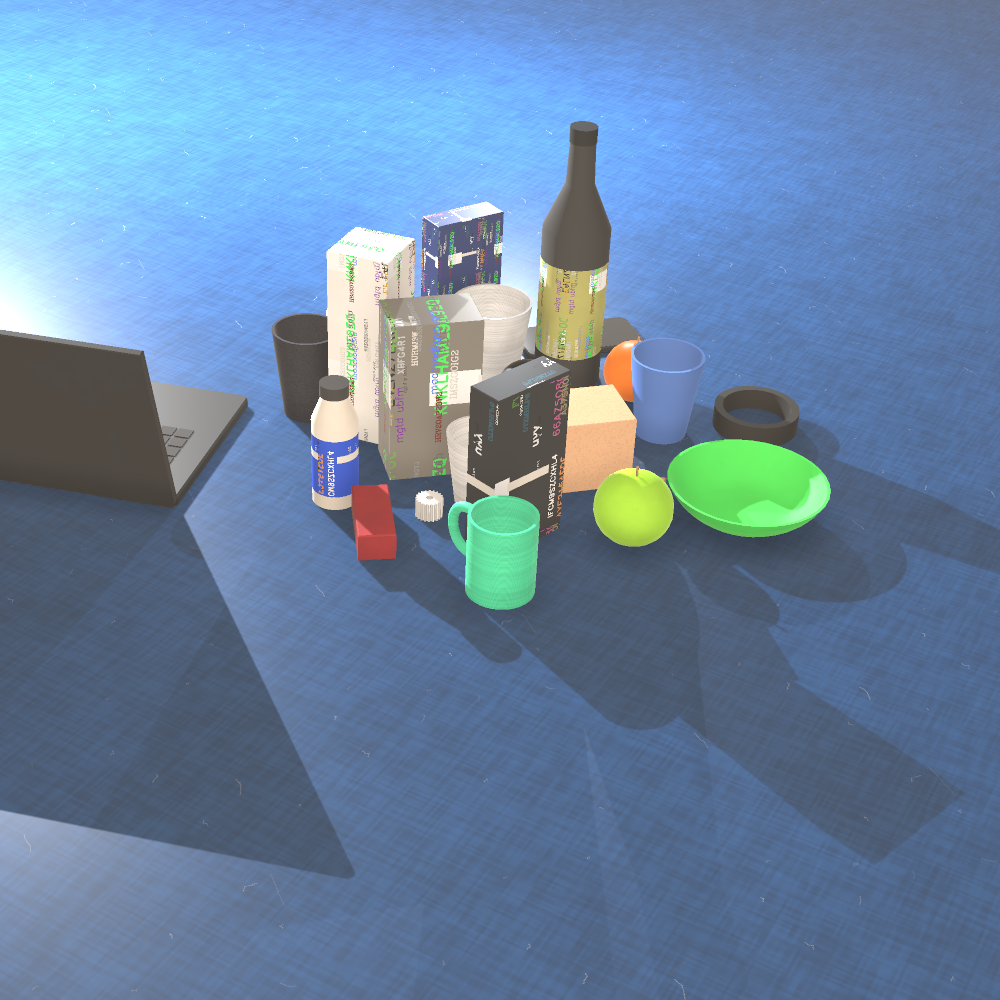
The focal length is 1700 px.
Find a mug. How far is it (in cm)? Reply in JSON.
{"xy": [498, 550], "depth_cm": 154.4}
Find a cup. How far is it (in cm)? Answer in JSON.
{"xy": [664, 387], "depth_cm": 179.5}
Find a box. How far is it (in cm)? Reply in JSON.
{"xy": [425, 378], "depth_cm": 170.3}
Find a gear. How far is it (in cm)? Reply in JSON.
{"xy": [429, 506], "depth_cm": 168.7}
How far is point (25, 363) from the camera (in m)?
1.59
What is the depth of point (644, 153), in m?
2.56
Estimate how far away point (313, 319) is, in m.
1.85
